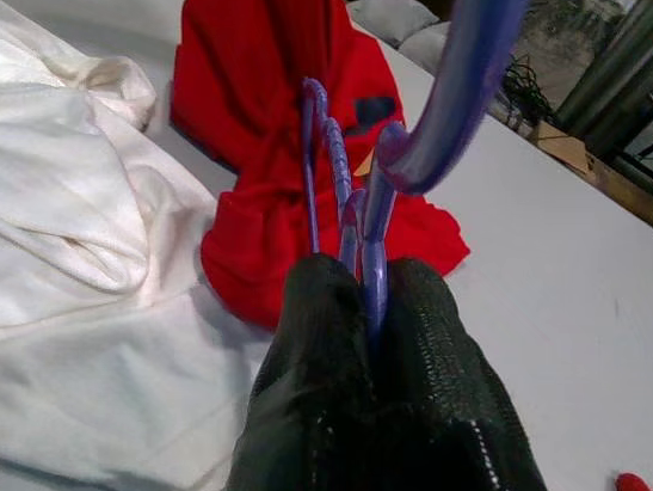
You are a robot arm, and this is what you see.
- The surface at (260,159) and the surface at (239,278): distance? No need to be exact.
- around 7 centimeters
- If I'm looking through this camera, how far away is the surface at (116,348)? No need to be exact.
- around 17 centimeters
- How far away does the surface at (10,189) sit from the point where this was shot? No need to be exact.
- around 17 centimeters
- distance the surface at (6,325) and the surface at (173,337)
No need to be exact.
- around 5 centimeters
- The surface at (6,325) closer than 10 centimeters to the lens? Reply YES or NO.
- NO
